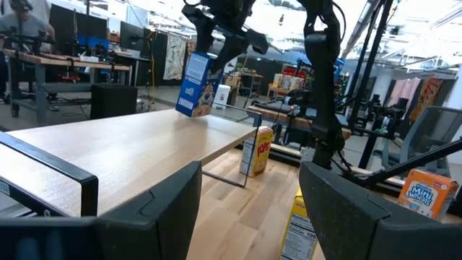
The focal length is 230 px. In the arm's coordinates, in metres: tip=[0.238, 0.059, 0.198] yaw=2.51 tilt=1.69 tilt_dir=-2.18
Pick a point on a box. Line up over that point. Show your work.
Box: pixel (196, 85)
Spot straight below the gripper: below the picture
Error right in the picture ≈ -0.084 m
Error up in the picture ≈ 0.344 m
Picture right, in the arm's axes = (cos(yaw), sin(yaw)) = (cos(2.51), sin(2.51)) = (-0.807, 0.590)
Picture up, in the arm's axes = (-sin(yaw), cos(yaw)) = (-0.590, -0.807)
Move = error right × picture right + error up × picture up = -0.084 × (-0.807, 0.590) + 0.344 × (-0.590, -0.807) = (-0.135, -0.327) m
Target = tip + move = (0.238, 0.059) + (-0.135, -0.327) = (0.103, -0.268) m
Distance to move = √((-0.135)² + (-0.327)²) = 0.354 m
Lined up before moving (within 0.02 m)? 0.354 ≥ 0.02, so no
